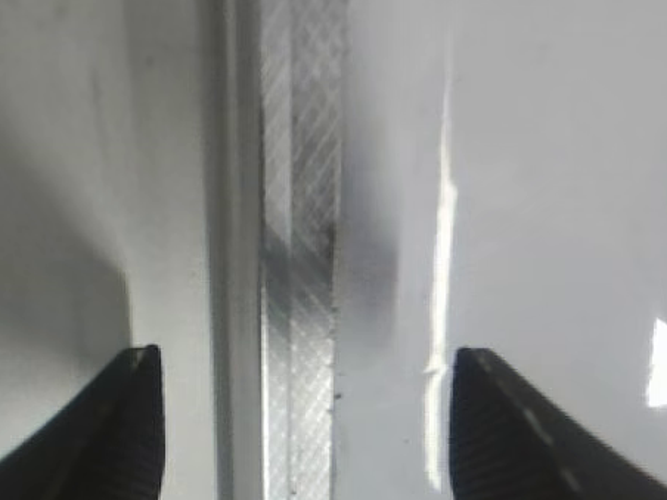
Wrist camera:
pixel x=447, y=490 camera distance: 174 mm
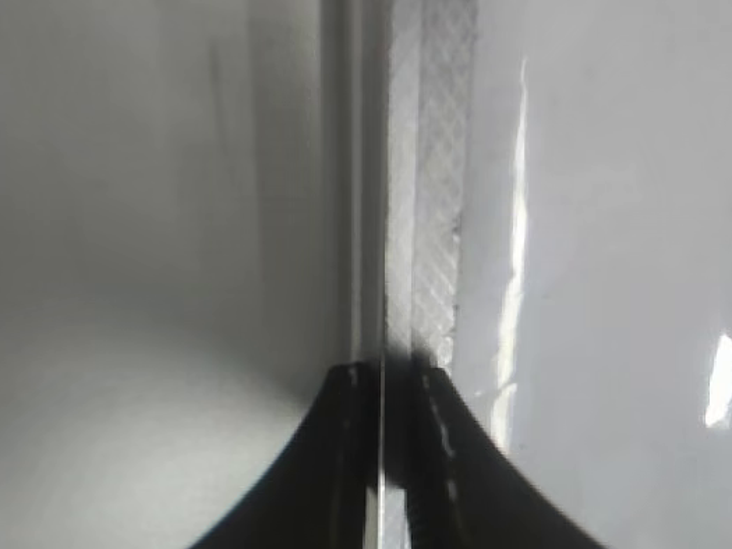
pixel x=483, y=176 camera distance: 120 mm
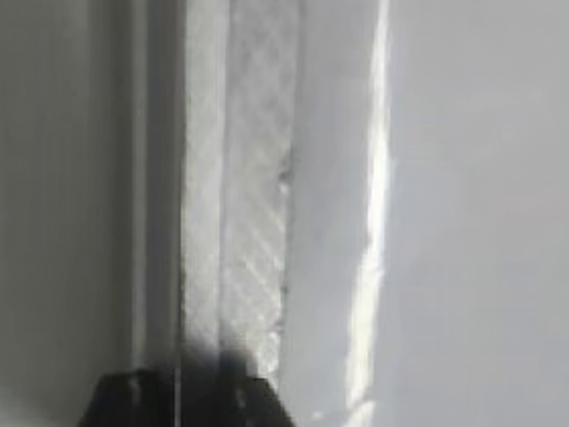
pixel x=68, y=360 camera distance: 120 mm
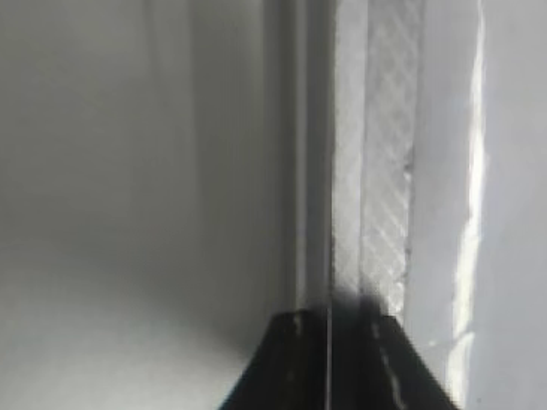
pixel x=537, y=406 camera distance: 152 mm
